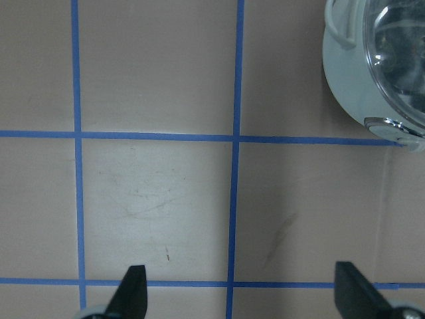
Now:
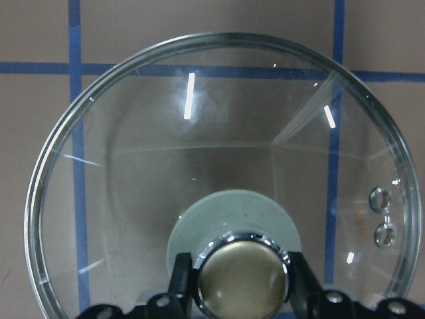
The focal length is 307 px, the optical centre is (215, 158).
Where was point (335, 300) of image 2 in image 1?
on the gripper
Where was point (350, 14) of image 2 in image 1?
out of view
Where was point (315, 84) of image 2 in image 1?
out of view
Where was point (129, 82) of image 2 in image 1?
out of view
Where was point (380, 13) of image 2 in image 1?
out of view
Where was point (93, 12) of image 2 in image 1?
out of view
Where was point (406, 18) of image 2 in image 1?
out of view
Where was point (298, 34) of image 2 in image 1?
out of view
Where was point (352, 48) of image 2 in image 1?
out of view
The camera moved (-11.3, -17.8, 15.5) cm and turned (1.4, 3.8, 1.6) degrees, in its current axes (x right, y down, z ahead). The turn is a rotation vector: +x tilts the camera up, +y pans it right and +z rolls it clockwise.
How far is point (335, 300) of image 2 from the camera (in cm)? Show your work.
Same point in image 1: it moves with the camera, so can't triangulate
Depth by eye ≈ 10.8 cm
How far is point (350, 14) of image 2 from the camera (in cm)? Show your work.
Same point in image 1: out of view, so can't triangulate
Depth by eye ≈ 28.4 cm
